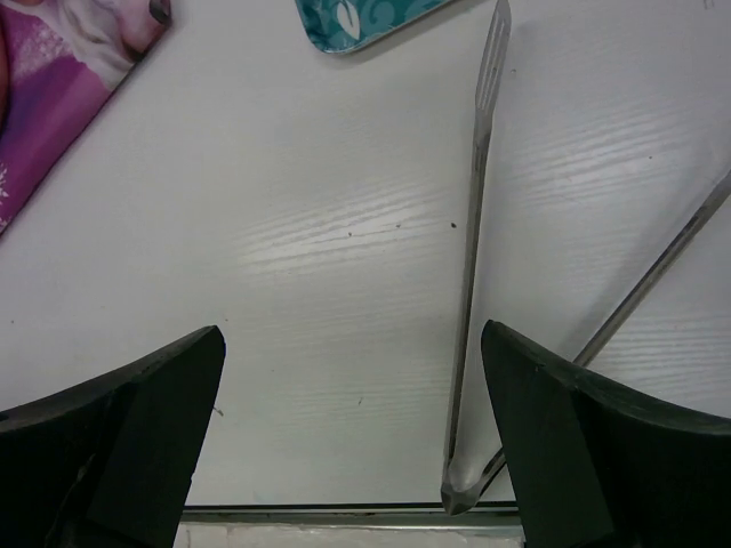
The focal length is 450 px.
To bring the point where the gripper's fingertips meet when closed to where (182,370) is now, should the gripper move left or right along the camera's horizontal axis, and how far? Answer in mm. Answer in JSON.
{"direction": "left", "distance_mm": 43}

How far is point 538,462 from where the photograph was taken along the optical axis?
103 millimetres

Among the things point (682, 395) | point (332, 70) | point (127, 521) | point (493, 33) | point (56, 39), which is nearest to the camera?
point (127, 521)

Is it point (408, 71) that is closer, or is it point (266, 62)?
point (408, 71)

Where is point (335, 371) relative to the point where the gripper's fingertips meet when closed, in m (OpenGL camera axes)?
(-0.015, -0.041, -0.139)

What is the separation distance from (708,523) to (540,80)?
0.764ft

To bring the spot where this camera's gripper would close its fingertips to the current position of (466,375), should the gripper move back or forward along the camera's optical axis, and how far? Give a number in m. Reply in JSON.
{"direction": "forward", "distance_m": 0.111}

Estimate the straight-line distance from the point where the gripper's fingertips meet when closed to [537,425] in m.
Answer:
0.065

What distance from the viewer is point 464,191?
25.5 cm

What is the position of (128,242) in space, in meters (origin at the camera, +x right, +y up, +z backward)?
(-0.181, 0.026, -0.339)

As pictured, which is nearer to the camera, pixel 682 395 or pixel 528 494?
pixel 528 494

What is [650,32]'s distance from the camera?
221 millimetres

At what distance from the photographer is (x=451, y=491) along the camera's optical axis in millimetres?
265

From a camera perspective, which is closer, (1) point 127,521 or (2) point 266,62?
(1) point 127,521

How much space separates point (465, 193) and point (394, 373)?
0.376ft

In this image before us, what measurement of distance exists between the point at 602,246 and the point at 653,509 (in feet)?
0.641

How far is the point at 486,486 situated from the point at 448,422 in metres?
0.042

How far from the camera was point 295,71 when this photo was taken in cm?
28.6

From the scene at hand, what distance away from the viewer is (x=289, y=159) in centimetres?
29.1

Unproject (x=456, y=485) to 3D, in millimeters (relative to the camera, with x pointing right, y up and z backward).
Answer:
(52, -123, -265)

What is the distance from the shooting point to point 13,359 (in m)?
0.387

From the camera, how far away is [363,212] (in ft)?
0.905

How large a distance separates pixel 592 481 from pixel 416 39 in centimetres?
25.2

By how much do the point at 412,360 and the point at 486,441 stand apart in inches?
2.43

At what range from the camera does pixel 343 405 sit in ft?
0.942

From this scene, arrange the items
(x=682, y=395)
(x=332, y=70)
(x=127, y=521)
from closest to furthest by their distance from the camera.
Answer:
(x=127, y=521) < (x=682, y=395) < (x=332, y=70)

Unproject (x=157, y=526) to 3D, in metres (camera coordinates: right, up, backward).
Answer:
(-0.049, -0.058, -0.103)
